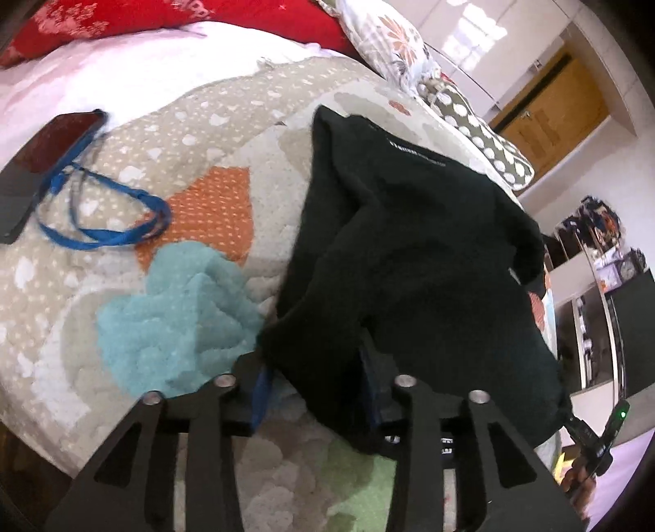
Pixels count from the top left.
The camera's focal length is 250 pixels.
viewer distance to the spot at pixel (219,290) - 0.117 m
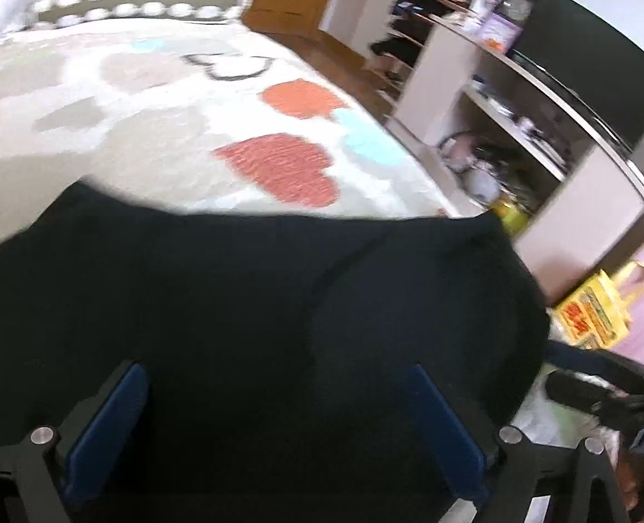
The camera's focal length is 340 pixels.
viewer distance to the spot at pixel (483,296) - 0.204 m
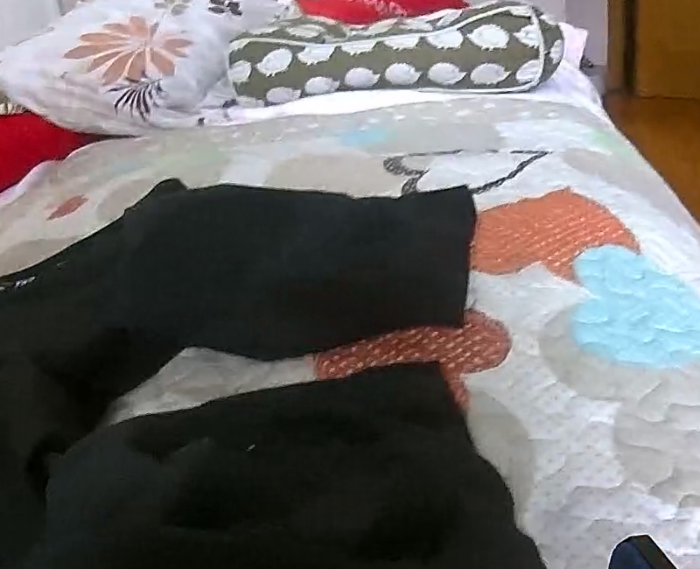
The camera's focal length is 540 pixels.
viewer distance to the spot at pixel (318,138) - 0.507 m
